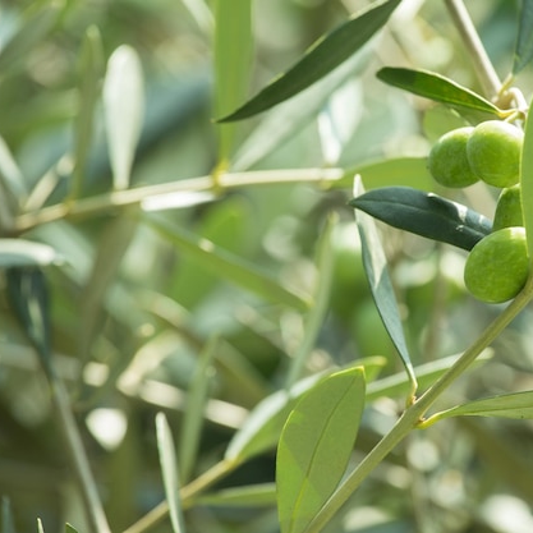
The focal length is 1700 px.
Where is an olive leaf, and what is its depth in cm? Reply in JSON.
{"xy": [424, 215], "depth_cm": 39.9}
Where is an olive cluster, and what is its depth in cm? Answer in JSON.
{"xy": [508, 233], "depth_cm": 37.6}
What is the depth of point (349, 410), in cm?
39.7
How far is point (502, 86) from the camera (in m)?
0.426
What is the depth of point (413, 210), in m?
0.400
